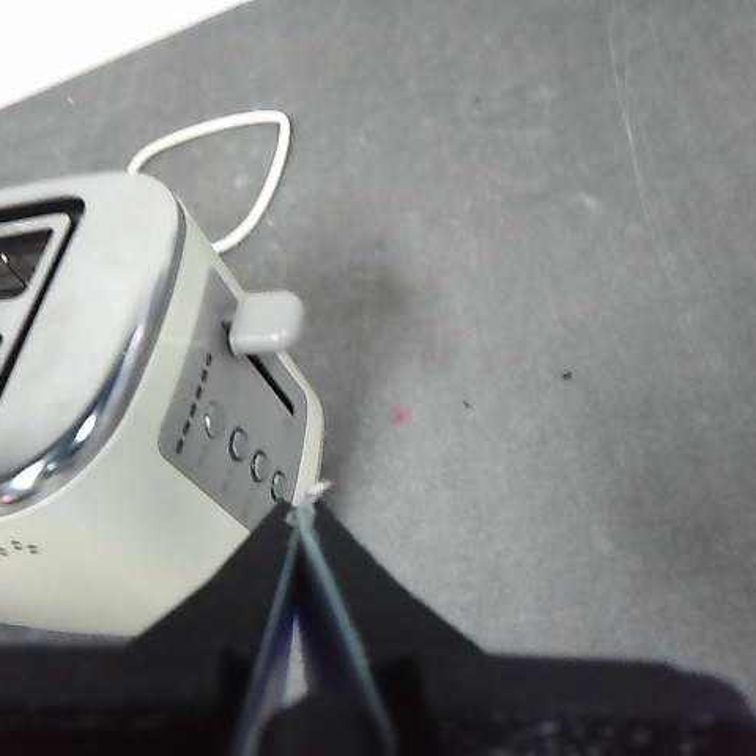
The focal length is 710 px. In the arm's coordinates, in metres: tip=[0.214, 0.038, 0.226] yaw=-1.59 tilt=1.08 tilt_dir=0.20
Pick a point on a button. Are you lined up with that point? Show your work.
Button: pixel (265, 322)
Where the gripper would land if lowered straight down: (501, 742)
Gap right in the image ≈ -0.049 m
Gap up in the image ≈ 0.129 m
Image right, in the arm's axes = (cos(yaw), sin(yaw)) = (cos(-1.59), sin(-1.59)) = (-0.019, -1.000)
Image up, in the arm's axes = (-sin(yaw), cos(yaw)) = (1.000, -0.019)
Move = gap right * image right + gap up * image up = -0.049 * (-0.019, -1.000) + 0.129 * (1.000, -0.019) = (0.130, 0.047) m
Target = tip + move = (0.214, 0.038) + (0.130, 0.047) = (0.344, 0.085) m
Distance to move = sqrt(0.130^2 + 0.047^2) = 0.138 m
Lined up (within 0.02 m)? 0.138 >= 0.02, so no
